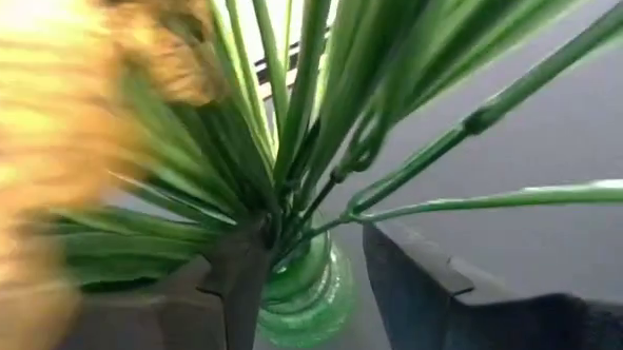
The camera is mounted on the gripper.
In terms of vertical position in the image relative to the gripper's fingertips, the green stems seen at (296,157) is further up.
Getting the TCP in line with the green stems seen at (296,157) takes 7 mm to the left and 20 mm up.
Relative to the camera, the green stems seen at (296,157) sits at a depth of 114 mm.
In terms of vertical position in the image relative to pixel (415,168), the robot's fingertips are further down.
